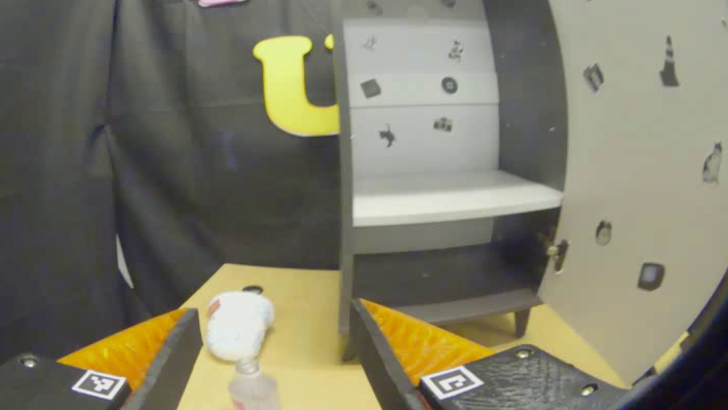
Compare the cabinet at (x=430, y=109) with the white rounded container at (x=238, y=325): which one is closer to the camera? the white rounded container
